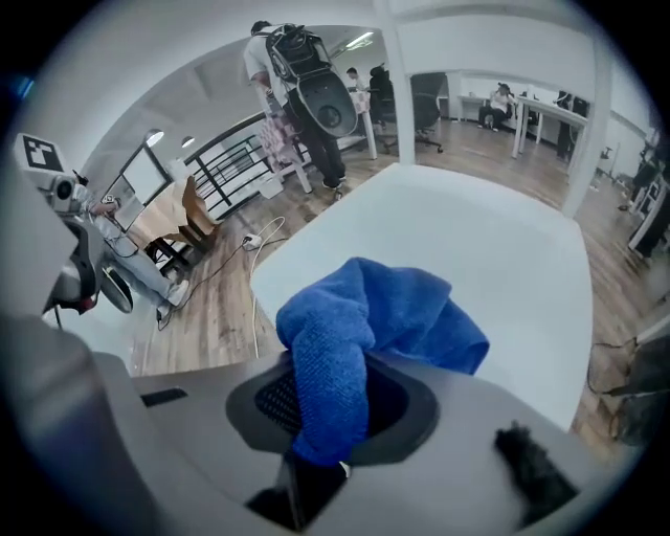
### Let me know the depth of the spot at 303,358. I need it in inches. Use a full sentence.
Seen from the camera, the spot at 303,358 lies at a depth of 2.7 in.

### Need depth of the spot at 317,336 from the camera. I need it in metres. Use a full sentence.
The spot at 317,336 lies at roughly 0.069 m from the camera.

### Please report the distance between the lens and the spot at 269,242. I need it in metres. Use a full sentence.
The estimated depth of the spot at 269,242 from the camera is 1.092 m.

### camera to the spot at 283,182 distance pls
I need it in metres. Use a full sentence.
In this image, the depth of the spot at 283,182 is roughly 1.990 m.

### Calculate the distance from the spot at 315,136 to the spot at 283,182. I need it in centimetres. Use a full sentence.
The distance of the spot at 315,136 from the spot at 283,182 is about 115.2 cm.

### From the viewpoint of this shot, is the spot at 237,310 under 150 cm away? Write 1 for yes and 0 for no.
1

